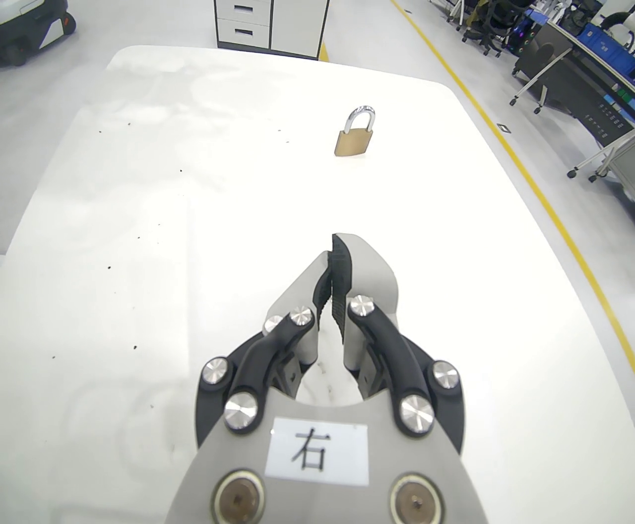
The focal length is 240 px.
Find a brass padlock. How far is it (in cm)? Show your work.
Position in the image: (351, 141)
Edge pixels: (348, 155), (365, 106)
Apparent span = √((365 - 348)² + (155 - 106)²) = 52 px
Actual span ≈ 6.0 cm
Distance = focal length · actual span / apparent span = 240 · 6.0 / 52 = 27.7 cm
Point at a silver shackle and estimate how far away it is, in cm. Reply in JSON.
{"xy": [360, 109], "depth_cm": 26.5}
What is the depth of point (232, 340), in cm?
18.1
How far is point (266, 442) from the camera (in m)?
0.052
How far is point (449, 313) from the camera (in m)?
0.229
